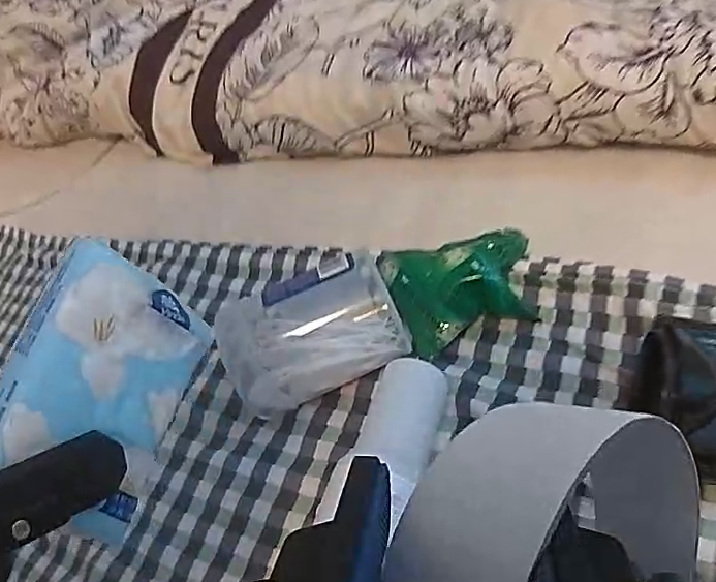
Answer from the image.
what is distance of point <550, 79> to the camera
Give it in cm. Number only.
37.1

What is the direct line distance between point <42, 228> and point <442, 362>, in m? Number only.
0.464

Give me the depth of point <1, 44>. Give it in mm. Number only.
707

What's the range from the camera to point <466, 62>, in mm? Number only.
404

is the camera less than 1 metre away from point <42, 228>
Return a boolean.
true

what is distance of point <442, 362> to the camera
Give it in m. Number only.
0.319

